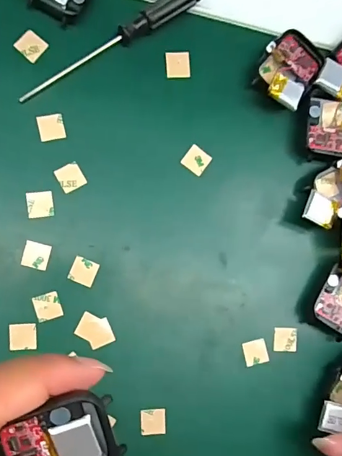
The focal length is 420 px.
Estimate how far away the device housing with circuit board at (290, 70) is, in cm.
26.4
